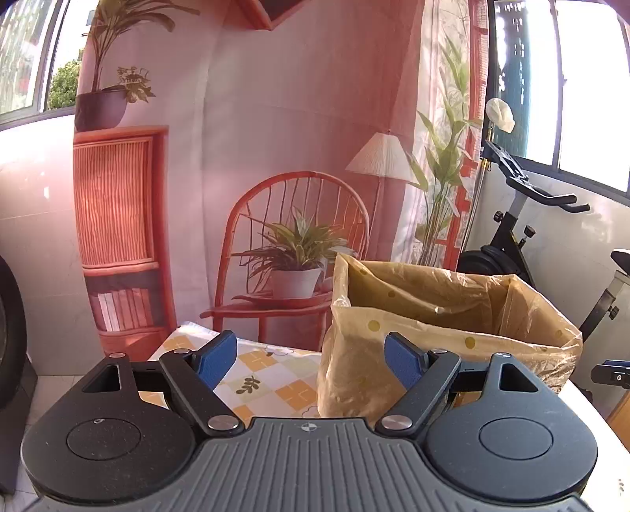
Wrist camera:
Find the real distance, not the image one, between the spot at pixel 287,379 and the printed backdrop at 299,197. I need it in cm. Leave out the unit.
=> 41.4
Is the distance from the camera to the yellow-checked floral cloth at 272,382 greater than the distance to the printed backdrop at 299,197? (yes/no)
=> No.
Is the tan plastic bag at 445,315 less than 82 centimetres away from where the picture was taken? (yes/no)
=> Yes.
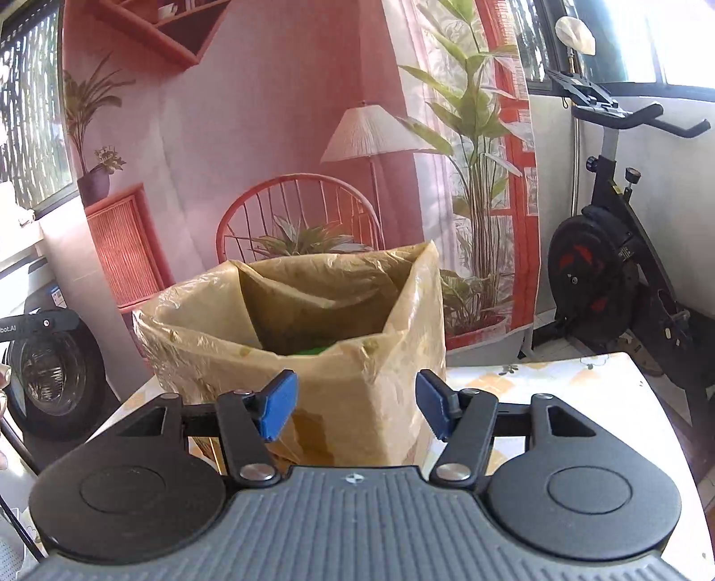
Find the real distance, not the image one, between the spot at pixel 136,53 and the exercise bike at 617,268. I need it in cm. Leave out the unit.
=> 148.7
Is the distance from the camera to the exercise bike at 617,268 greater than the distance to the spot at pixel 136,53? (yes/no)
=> Yes.
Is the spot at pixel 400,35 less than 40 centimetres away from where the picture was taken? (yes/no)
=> No.
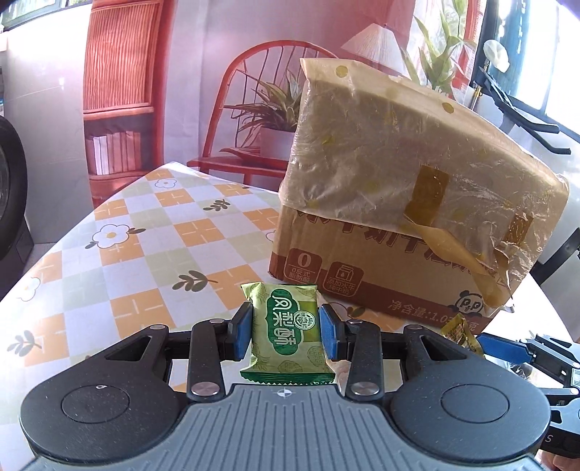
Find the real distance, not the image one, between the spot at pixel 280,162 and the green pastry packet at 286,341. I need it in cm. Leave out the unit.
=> 67.1
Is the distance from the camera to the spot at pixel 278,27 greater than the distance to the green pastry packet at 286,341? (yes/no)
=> Yes.
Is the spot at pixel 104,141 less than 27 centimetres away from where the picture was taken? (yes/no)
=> No.
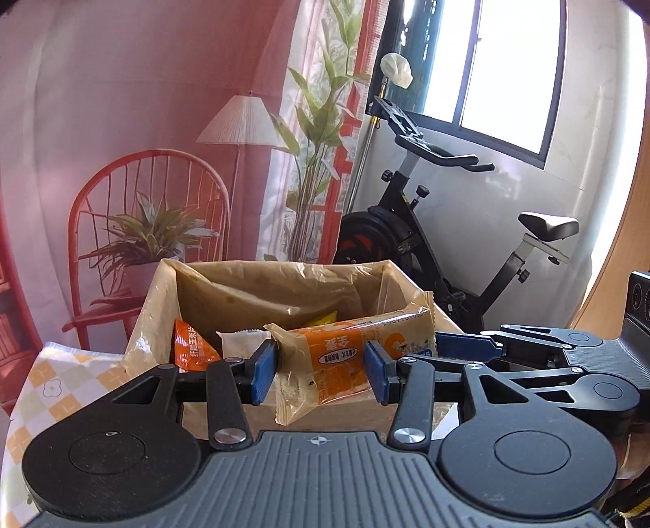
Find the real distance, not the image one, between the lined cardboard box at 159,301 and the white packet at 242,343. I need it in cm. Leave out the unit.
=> 9.3
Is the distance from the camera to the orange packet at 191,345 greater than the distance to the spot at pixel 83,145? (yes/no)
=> No.
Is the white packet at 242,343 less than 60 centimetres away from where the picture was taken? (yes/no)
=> Yes.
